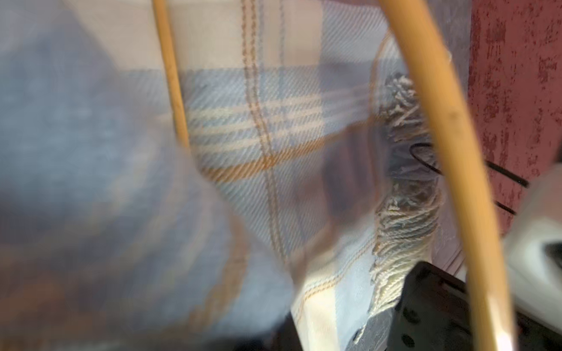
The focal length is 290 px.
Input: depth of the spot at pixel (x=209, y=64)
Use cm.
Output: 11.6 cm
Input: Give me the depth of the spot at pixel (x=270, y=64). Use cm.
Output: 13.6 cm
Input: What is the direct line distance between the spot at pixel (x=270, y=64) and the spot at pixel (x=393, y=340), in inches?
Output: 5.7 in
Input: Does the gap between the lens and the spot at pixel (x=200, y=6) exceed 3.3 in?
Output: yes
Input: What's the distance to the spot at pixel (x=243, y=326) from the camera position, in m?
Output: 0.083 m
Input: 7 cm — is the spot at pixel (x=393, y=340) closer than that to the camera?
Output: no
